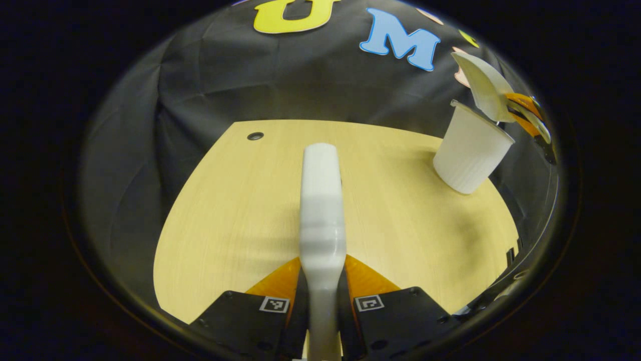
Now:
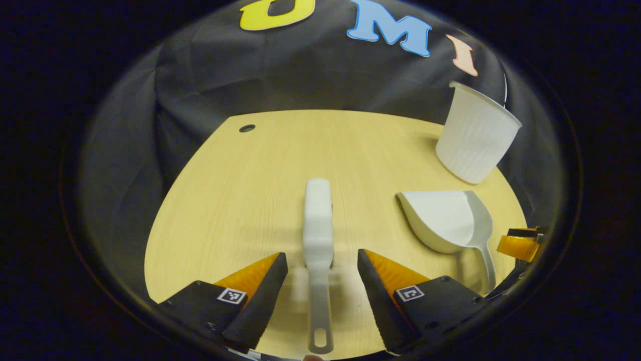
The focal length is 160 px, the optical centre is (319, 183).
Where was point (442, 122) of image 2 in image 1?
[441, 136]
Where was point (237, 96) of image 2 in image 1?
[244, 101]
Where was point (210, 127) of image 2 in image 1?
[213, 132]
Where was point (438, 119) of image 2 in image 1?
[437, 132]
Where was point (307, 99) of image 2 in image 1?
[314, 110]
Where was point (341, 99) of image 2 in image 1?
[346, 111]
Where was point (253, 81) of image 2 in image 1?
[262, 88]
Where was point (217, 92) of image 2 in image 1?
[225, 95]
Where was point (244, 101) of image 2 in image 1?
[251, 107]
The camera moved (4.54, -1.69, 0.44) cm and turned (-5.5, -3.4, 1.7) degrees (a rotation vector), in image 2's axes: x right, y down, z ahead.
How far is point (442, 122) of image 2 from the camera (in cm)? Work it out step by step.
In image 1: (441, 136)
Lens distortion: too large to triangulate
Estimated depth ≈ 58.1 cm
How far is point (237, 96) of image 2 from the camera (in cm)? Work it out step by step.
In image 1: (244, 101)
Lens distortion: too large to triangulate
Estimated depth ≈ 47.5 cm
